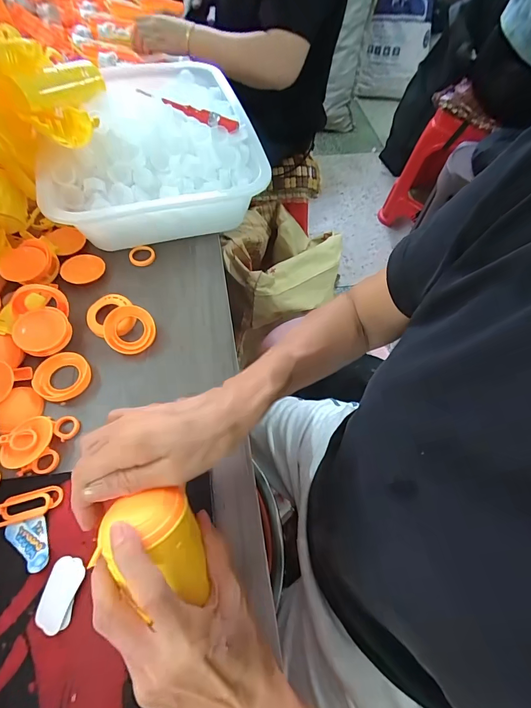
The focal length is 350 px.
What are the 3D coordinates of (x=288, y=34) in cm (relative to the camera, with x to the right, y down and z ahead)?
(4.4, -60.9, 66.9)

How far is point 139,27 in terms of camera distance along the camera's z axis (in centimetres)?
70.0

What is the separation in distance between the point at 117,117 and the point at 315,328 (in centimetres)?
40.2

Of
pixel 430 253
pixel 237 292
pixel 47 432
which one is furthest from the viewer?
pixel 237 292

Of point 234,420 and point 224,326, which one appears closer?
point 234,420

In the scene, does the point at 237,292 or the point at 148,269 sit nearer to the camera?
the point at 148,269

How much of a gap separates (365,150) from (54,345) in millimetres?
1867

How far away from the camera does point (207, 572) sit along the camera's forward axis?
246 mm

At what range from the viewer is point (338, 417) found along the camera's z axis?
0.510 m

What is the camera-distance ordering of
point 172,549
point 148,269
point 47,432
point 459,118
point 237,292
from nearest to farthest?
1. point 172,549
2. point 47,432
3. point 148,269
4. point 237,292
5. point 459,118

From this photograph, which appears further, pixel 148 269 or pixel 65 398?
pixel 148 269

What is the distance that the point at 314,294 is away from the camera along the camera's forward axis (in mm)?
885

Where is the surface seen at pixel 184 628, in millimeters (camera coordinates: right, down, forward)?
(-46, 155, 198)

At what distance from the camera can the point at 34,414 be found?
1.241ft

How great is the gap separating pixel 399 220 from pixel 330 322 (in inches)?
55.00

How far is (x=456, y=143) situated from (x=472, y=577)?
4.502 feet

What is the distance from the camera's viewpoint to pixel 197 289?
1.609 ft

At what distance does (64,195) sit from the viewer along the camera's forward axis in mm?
462

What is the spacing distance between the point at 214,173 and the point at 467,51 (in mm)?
1423

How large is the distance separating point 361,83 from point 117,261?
1900 millimetres

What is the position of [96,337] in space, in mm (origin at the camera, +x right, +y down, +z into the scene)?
(-209, -20, 433)

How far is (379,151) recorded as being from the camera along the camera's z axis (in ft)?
5.738

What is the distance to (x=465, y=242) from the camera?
9.11 inches
